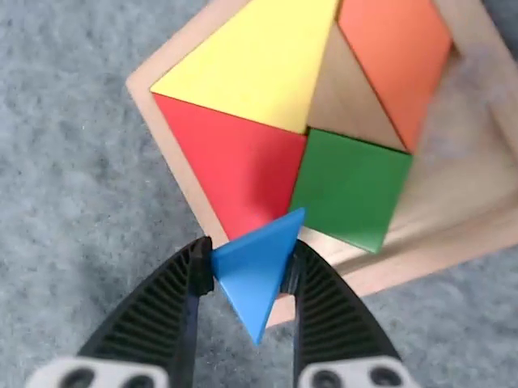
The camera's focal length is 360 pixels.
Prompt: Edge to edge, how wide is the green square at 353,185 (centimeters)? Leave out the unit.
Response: 3.5

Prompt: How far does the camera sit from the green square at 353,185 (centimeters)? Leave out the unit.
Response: 12.6

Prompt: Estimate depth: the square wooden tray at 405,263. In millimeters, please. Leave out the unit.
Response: 125

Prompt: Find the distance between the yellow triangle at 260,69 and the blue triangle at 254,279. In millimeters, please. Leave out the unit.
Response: 74

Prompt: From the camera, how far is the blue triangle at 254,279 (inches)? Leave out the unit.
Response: 4.6

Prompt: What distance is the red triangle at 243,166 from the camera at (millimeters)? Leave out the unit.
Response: 142

